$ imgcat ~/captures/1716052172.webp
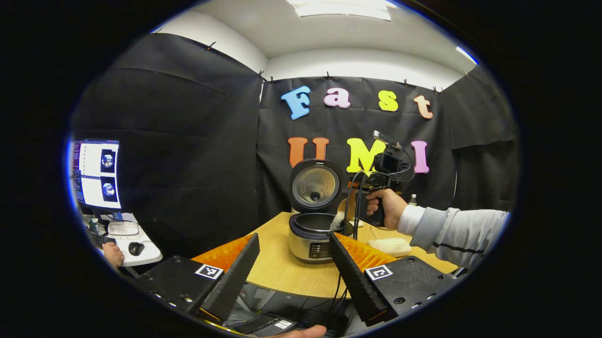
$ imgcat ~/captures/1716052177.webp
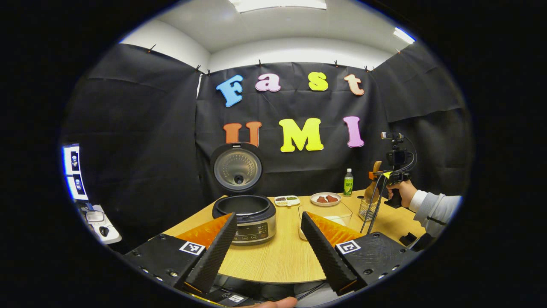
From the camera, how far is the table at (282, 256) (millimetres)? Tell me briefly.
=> I'd say 294 mm.
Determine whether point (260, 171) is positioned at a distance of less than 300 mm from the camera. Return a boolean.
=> False
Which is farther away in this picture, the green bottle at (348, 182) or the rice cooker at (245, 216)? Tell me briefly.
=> The green bottle.
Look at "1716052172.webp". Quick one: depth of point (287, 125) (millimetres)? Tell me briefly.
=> Around 1192 mm.
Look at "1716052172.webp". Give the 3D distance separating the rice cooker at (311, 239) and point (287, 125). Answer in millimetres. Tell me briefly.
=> approx 1045 mm
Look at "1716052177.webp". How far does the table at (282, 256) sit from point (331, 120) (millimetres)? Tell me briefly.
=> Estimated: 1089 mm.
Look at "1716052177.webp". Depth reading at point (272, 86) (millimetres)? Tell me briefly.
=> Around 1065 mm.
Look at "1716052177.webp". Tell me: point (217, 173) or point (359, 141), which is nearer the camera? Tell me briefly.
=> Going with point (217, 173).
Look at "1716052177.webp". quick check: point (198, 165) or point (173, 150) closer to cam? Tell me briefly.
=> It looks like point (173, 150) is nearer.
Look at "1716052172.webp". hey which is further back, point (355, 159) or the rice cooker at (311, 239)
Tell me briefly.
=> That would be point (355, 159).
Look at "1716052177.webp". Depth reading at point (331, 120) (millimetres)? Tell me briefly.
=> About 1028 mm.
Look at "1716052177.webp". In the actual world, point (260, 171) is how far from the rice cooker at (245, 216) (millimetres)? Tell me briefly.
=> It's about 232 mm.
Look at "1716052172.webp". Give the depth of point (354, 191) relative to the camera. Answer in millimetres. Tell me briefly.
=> The camera is 343 mm from point (354, 191).
